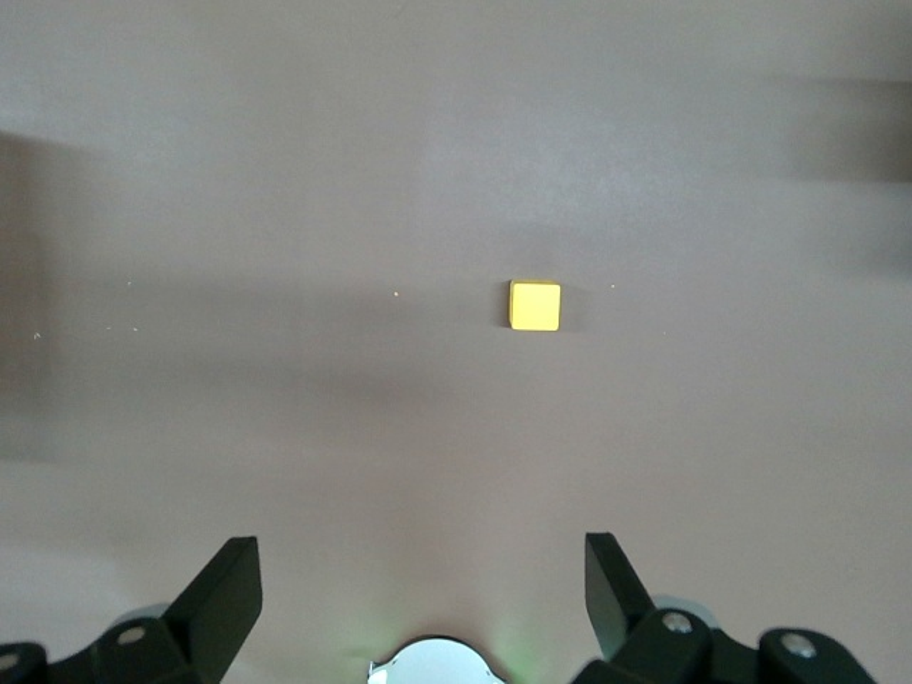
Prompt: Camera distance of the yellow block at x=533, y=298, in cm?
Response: 57.4 cm

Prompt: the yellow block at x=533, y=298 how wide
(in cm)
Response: 5.0 cm

